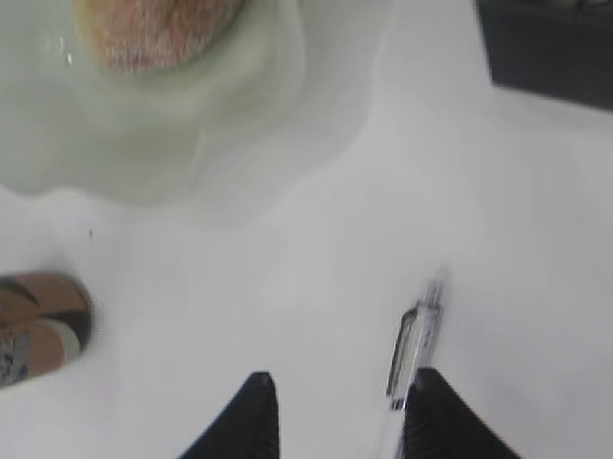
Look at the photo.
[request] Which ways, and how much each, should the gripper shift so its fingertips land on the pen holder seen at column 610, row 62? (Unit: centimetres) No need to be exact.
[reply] It's 8cm to the right, 5cm up and 8cm forward.
